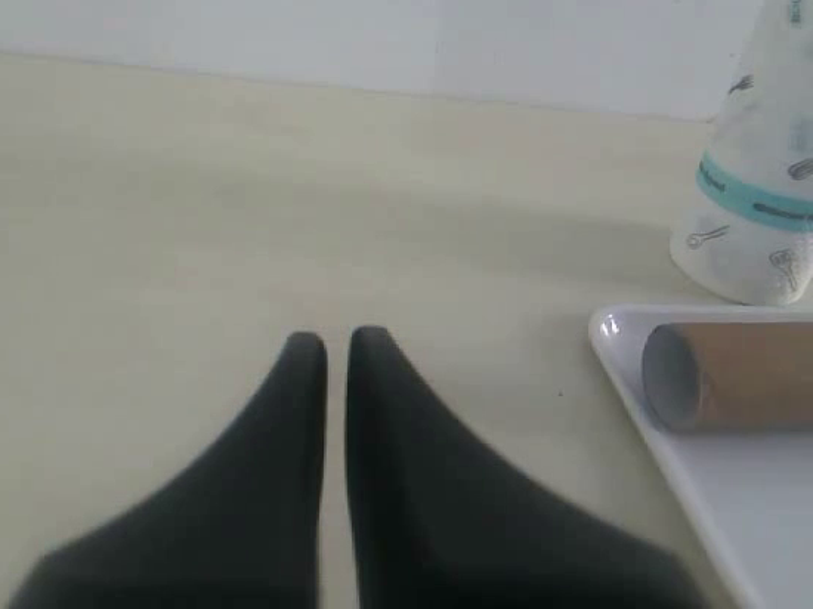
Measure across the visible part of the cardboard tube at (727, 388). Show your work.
Real size ≈ 4.5 cm
Edge pixels: (726, 323), (728, 428)
Size in pixels = √((728 − 726)² + (428 − 323)²) = 105 px
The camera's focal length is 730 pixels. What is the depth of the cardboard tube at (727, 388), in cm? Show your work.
Distance = focal length × real size / size in pixels = 730 × 4.5 / 105 = 31.3 cm
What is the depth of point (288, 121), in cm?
60.8
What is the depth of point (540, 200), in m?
0.527
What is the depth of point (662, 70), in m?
0.660
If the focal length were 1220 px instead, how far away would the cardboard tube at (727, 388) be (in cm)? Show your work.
Distance = focal length × real size / size in pixels = 1220 × 4.5 / 105 = 52.3 cm
